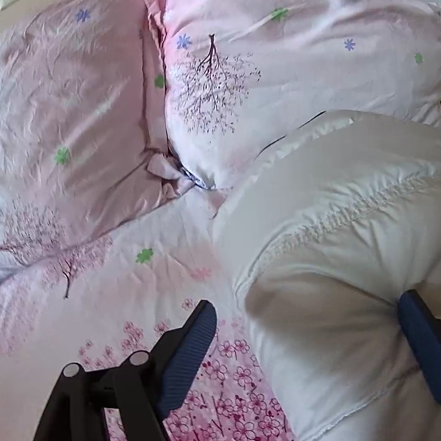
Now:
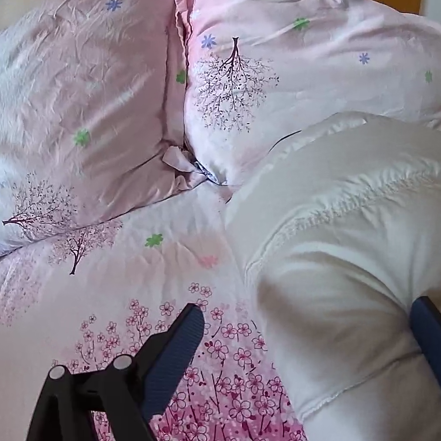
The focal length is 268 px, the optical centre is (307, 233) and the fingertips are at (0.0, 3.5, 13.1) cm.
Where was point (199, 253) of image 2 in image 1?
[191, 265]
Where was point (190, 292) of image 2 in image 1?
[183, 309]
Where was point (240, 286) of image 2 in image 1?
[234, 301]
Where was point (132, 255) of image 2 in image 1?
[124, 273]
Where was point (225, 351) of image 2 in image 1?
[224, 371]
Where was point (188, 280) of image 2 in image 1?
[181, 296]
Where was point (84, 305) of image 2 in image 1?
[80, 329]
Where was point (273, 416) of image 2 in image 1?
[278, 436]
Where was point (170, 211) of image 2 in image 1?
[159, 223]
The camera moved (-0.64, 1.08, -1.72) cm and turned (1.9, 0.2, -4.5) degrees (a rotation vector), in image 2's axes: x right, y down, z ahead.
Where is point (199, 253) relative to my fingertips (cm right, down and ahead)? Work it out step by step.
Same point in image 1: (191, 265)
Lens distortion: too large to triangulate
Depth ≈ 26.4 cm
Right of the camera ≈ -11.3 cm
Down from the camera ≈ 2.1 cm
From the fingertips = (right, down, depth) - fingertips = (-11.3, 2.1, 26.4) - (0.0, 3.5, 13.1) = (-11.3, -1.4, 13.3) cm
If I closed now, would that point be between the fingertips? no
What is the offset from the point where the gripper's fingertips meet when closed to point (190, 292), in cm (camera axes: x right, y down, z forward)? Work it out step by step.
Same point in image 1: (183, 309)
Lens distortion: too large to triangulate
Depth ≈ 22.4 cm
Right of the camera ≈ -10.8 cm
Down from the camera ≈ 5.4 cm
From the fingertips = (right, down, depth) - fingertips = (-10.8, 5.4, 22.4) - (0.0, 3.5, 13.1) = (-10.8, 1.9, 9.3) cm
If I closed now, would that point be between the fingertips? no
